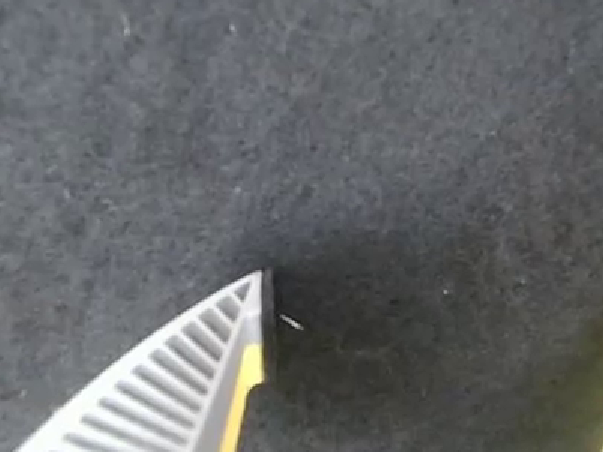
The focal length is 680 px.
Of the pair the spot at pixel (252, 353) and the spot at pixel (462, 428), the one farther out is the spot at pixel (462, 428).
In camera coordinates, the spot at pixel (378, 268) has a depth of 0.116 m.
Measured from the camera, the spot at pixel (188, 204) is 0.109 m away.
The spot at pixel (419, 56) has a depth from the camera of 0.102 m.
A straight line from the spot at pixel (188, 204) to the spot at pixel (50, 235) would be 0.023 m long.
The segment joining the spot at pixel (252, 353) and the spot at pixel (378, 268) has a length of 0.026 m.
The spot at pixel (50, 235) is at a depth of 0.110 m.
